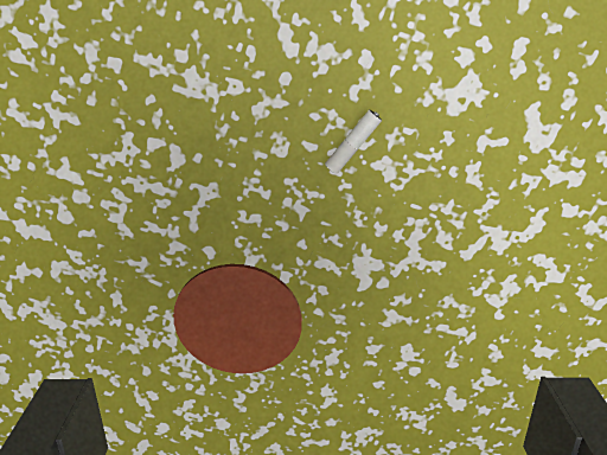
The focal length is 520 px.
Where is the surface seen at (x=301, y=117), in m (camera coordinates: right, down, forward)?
(-0.001, -0.069, 0.329)

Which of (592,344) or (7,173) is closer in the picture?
(7,173)

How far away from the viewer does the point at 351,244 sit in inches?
14.39

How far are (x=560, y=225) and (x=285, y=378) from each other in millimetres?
233

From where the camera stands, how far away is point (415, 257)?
0.369 m

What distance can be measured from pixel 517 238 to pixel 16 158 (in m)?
0.341

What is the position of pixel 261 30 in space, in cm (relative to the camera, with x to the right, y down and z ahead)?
(-2.5, -11.6, 30.8)

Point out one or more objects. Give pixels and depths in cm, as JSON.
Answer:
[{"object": "battery", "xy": [353, 141], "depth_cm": 32.4}, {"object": "coaster", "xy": [237, 319], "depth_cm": 39.0}]

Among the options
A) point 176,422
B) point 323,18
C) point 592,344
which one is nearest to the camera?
point 323,18

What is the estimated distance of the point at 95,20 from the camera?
1.011ft

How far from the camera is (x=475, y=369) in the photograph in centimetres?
40.8

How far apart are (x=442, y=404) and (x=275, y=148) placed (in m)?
0.249

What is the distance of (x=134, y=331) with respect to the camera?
0.402 meters

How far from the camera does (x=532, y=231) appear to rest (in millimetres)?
358

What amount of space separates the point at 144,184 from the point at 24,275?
0.121 meters

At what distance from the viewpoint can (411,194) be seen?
1.144 feet

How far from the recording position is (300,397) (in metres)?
0.425

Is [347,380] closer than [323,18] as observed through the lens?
No
